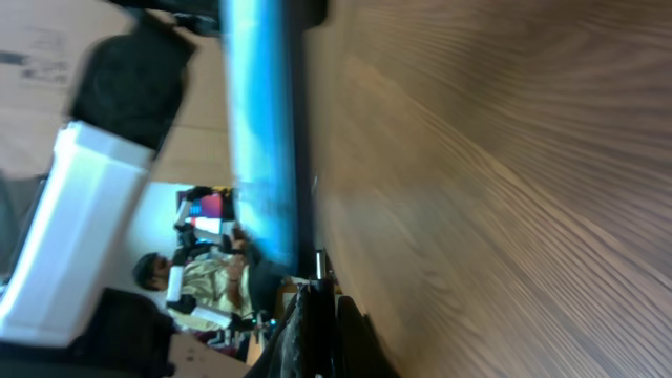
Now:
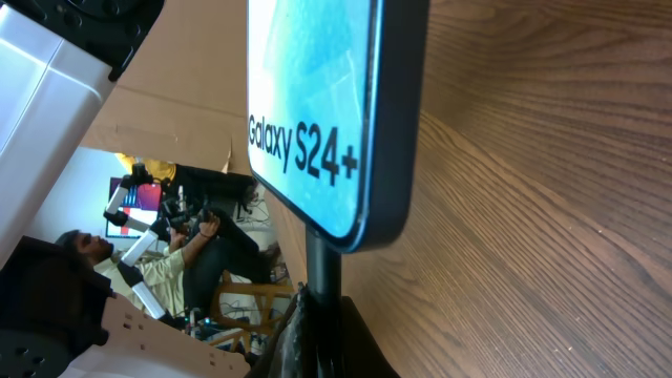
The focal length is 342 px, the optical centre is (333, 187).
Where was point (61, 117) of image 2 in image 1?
[110, 217]
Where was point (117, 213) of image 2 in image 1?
[184, 225]
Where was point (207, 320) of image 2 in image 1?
[273, 322]
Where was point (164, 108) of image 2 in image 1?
[212, 138]
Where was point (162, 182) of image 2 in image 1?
[220, 192]
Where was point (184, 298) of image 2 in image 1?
[250, 301]
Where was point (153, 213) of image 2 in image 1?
[217, 220]
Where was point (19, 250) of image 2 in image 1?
[96, 311]
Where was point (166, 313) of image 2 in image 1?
[233, 319]
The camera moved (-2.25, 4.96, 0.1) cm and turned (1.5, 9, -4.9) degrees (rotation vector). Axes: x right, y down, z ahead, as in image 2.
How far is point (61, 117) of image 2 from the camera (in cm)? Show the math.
In image 1: (110, 217)
Lens distortion: small
With the camera's turn undone = (110, 217) rotated by (-1.5, -9, 4.9) degrees = (21, 206)
Shift in y = 206 − 117 = 89 px
Pixels from centre = 206 − 187 = 19 px
Depth = (focal length × move down − pixels from centre × move ahead) / shift = (342 × 4.96 − 19 × 0.1) / 89 = (1696.32 − 1.9) / 89 = 1694.42 / 89 = 19.0 cm
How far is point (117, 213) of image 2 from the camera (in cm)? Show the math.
In image 1: (184, 225)
Lens distortion: small
With the camera's turn undone = (184, 225) rotated by (-1.5, -9, 4.9) degrees = (111, 221)
Shift in y = 221 − 213 = 8 px, too small to triangulate
Depth by eye ≈ 221.7 cm
